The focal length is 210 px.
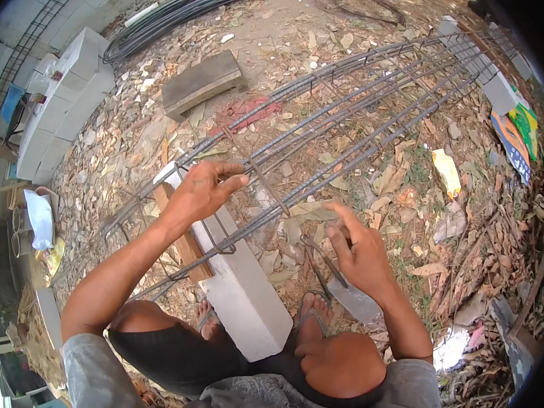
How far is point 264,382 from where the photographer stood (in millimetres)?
244

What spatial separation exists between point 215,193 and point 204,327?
1.713 feet

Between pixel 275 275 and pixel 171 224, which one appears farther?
pixel 275 275

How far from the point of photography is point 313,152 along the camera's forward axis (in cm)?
66.7

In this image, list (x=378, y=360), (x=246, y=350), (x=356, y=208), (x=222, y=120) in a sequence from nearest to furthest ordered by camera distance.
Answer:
(x=378, y=360)
(x=246, y=350)
(x=356, y=208)
(x=222, y=120)

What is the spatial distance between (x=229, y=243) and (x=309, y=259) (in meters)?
0.318

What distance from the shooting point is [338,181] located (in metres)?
0.636

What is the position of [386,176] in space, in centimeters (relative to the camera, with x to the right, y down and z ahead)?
(37.5, -9.4, 60.6)

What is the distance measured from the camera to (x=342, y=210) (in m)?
0.294

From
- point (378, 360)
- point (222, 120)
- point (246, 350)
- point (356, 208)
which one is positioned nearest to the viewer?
point (378, 360)

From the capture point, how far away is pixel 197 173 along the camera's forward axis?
0.295 metres

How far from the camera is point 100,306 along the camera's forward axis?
18.6 cm

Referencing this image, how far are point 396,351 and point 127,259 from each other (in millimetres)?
483

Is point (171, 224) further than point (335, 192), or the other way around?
point (335, 192)

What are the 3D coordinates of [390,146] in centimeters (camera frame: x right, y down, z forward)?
(41.1, -19.8, 61.4)

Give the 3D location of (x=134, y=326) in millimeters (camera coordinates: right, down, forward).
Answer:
(-211, 191, 232)

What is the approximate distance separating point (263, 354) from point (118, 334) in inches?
13.12

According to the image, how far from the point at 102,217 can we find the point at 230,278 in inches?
35.87

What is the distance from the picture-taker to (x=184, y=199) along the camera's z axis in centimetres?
27.2

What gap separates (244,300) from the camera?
0.443 meters

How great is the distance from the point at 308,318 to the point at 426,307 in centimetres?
39.9

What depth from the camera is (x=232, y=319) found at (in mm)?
442
